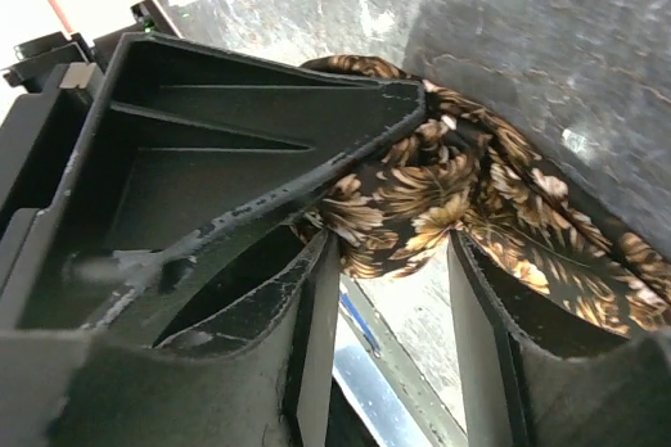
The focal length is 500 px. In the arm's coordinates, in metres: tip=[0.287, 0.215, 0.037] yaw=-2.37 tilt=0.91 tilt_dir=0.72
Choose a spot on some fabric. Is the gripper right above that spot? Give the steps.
Fabric: at (465, 174)
Where the gripper would land: (471, 192)
Gap right in the picture ≈ 0.008 m
Gap up in the picture ≈ 0.026 m
Picture right, in the arm's axes = (cos(yaw), sin(yaw)) = (cos(-2.37), sin(-2.37)) = (-0.717, -0.697)
Picture up, in the arm's axes = (-sin(yaw), cos(yaw)) = (0.697, -0.717)
Move = gap right × picture right + gap up × picture up = 0.008 × (-0.717, -0.697) + 0.026 × (0.697, -0.717) = (0.012, -0.024) m
New position = tip + move = (0.287, 0.215) + (0.012, -0.024) = (0.299, 0.191) m
Length of the move = √(0.012² + (-0.024)²) = 0.027 m
Lined up (within 0.02 m)? 0.027 ≥ 0.02, so no
